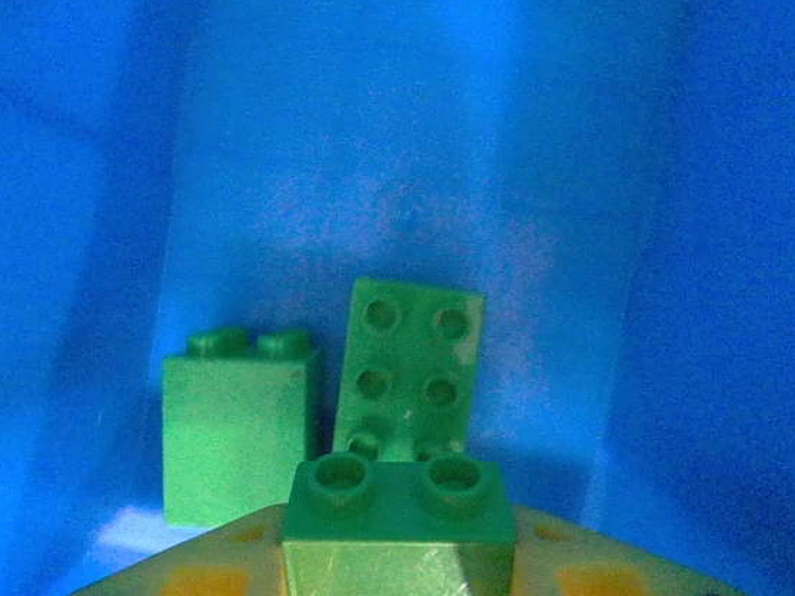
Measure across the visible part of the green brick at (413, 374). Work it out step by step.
Real span ≈ 3.1 cm
Edges: (344, 365), (473, 382)
Apparent span = √((473 - 344)² + (382 - 365)²) = 130 px
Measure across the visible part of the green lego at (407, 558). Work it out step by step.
Real span ≈ 3.0 cm
Edges: (283, 560), (512, 558)
Apparent span = √((512 - 283)² + (560 - 558)²) = 229 px
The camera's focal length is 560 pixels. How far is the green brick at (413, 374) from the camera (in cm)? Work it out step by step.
Depth = focal length × real span / apparent span = 560 × 3.1 / 130 = 13.4 cm
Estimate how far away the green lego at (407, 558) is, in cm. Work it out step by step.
Depth = focal length × real span / apparent span = 560 × 3.0 / 229 = 7.3 cm
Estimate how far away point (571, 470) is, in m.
0.152
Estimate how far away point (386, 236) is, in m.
0.150
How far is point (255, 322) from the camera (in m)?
0.152
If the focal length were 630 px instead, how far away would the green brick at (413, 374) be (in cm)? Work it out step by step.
Depth = focal length × real span / apparent span = 630 × 3.1 / 130 = 15.0 cm
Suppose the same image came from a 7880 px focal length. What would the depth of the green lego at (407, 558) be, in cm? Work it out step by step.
Depth = focal length × real span / apparent span = 7880 × 3.0 / 229 = 103.2 cm
